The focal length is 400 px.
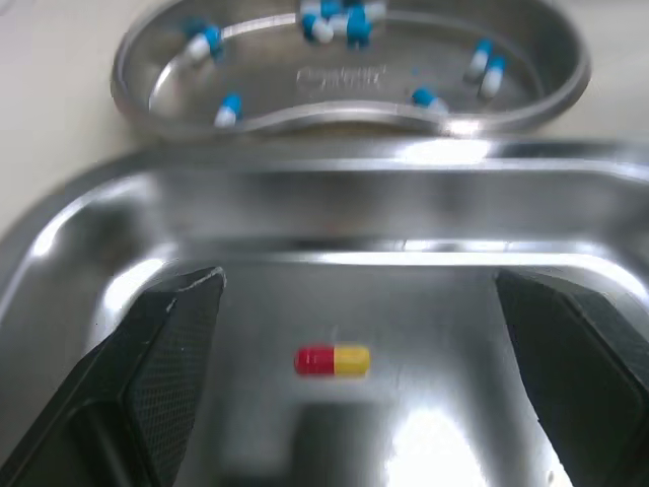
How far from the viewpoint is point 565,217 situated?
0.123 meters

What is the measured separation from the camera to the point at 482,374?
0.346 ft

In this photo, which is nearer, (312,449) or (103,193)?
(312,449)

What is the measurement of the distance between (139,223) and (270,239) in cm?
4.1

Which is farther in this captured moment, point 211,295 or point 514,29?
point 514,29

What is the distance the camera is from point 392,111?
12.9 cm

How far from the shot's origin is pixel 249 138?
13.1 centimetres

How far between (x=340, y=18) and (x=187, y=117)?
0.092 metres

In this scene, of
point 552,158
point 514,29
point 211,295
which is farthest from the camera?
point 514,29

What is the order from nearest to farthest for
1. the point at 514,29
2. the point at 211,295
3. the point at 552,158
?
the point at 211,295 < the point at 552,158 < the point at 514,29

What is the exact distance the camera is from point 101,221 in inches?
4.70

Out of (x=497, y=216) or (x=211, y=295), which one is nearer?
(x=211, y=295)

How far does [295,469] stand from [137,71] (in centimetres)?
15.8

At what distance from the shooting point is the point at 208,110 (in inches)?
6.56

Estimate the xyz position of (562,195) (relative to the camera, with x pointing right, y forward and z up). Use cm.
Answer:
(7.2, 12.0, 1.5)

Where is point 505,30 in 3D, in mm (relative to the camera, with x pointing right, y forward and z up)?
(80, 175, 95)

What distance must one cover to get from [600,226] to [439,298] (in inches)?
2.14

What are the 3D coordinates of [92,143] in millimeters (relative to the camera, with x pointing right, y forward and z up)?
(-93, 158, 40)

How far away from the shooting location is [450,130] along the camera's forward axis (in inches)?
4.96

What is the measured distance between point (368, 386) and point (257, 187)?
66 millimetres

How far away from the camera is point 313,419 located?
0.102 m

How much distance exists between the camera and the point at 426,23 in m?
0.192

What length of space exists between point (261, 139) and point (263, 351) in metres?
0.067
